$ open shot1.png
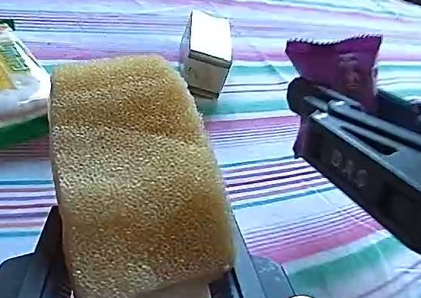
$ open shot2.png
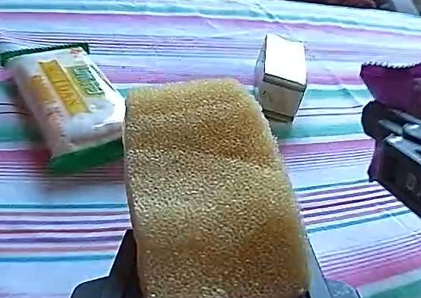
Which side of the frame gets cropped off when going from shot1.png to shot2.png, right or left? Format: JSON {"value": "right"}
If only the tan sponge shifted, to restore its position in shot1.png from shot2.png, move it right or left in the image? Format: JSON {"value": "left"}
